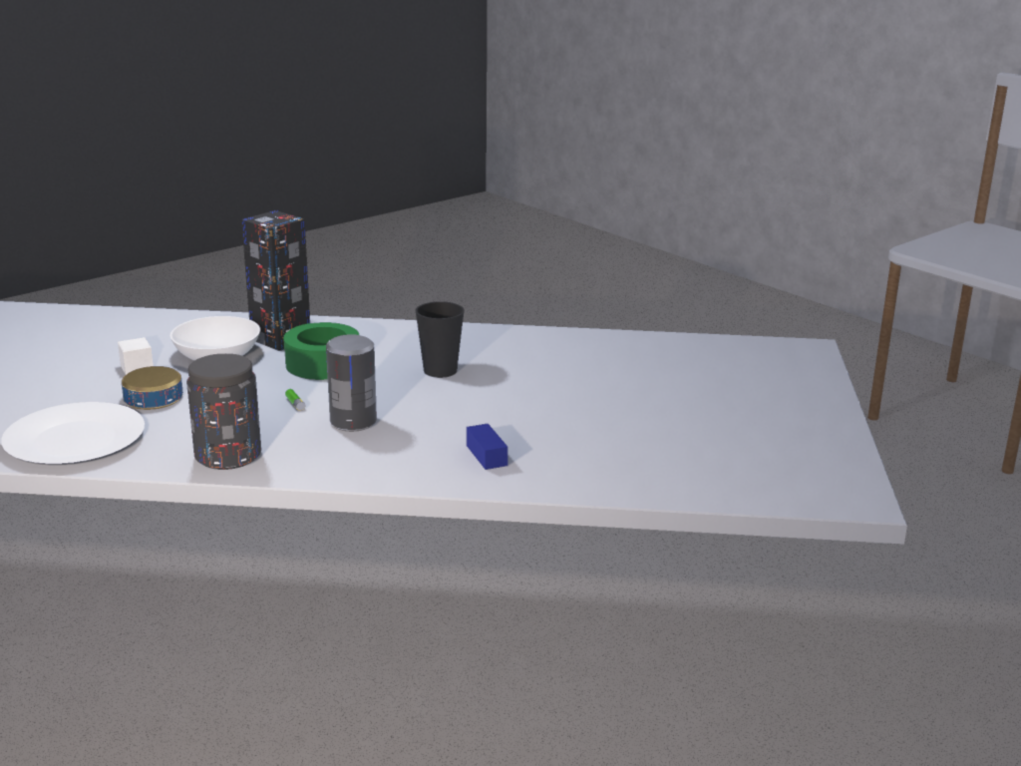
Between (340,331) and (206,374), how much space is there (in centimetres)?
39.6

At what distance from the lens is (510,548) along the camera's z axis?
2.686m

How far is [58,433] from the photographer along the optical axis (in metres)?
1.719

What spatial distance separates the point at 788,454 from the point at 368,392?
1.900ft

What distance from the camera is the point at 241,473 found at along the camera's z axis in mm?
1632

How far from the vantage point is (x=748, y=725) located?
2172 mm

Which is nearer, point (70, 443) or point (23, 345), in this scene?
point (70, 443)

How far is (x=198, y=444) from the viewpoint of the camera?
1.629m

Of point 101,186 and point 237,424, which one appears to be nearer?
point 237,424

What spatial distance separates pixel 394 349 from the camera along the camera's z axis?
6.607 ft

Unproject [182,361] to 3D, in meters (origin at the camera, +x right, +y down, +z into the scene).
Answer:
(-0.511, -0.033, 1.958)

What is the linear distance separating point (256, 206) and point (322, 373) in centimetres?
275.4

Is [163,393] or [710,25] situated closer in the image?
[163,393]

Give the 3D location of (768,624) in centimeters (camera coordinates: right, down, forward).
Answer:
(50.2, 47.1, 244.4)

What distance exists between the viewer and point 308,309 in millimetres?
2023

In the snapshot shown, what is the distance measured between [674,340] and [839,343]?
1.837m

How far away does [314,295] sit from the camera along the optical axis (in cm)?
406.4
